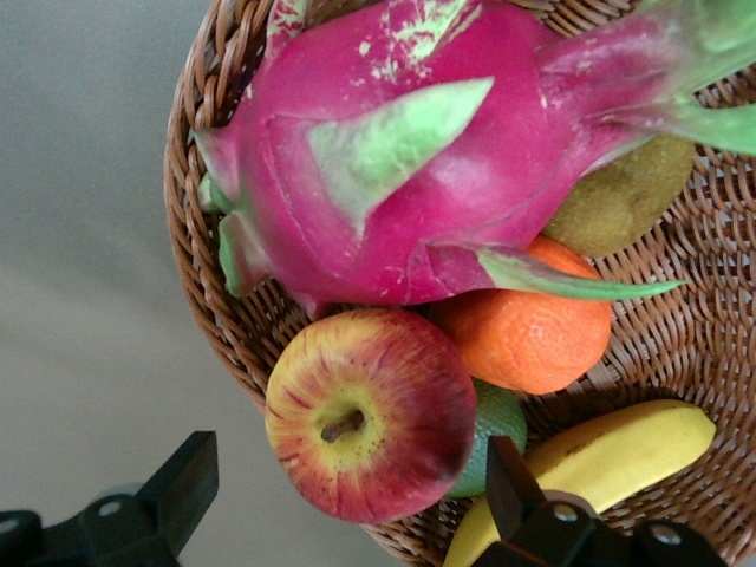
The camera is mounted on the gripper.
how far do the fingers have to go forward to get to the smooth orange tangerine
about 0.011 m
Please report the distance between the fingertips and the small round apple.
about 0.034 m
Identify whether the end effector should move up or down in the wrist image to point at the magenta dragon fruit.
up
